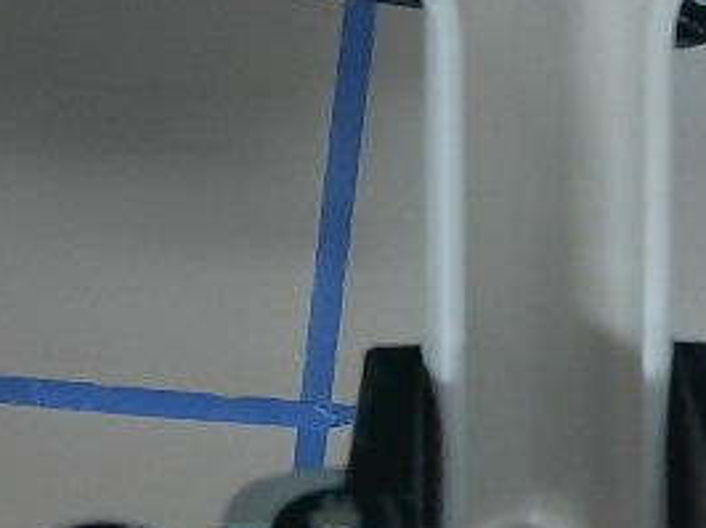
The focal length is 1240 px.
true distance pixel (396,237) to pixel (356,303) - 1.0 inches.
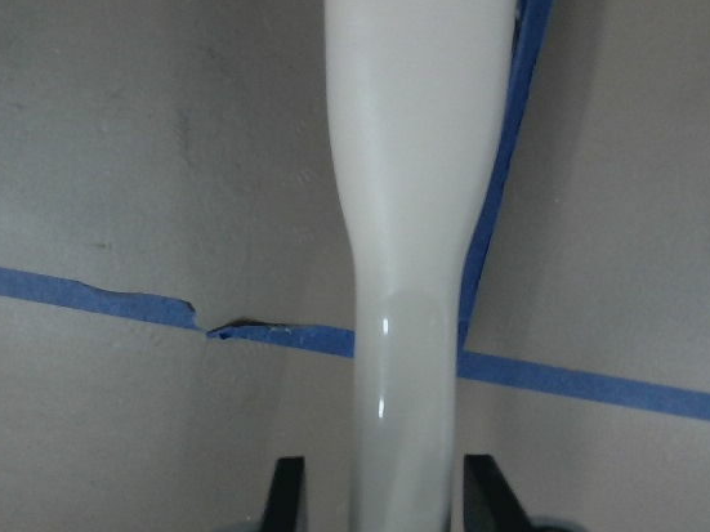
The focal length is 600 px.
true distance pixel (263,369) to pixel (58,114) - 4.0 inches.
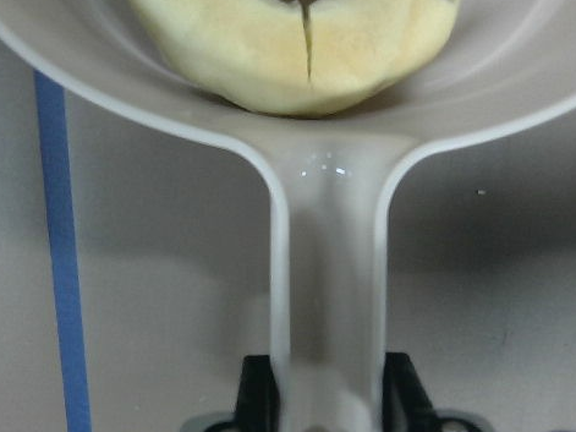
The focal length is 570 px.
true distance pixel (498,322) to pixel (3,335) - 7.8 inches.
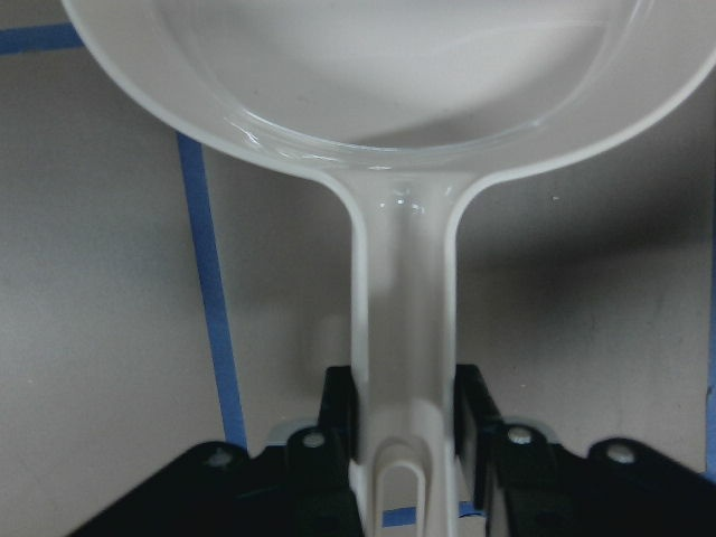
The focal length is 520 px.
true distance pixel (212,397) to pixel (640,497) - 7.7 inches.
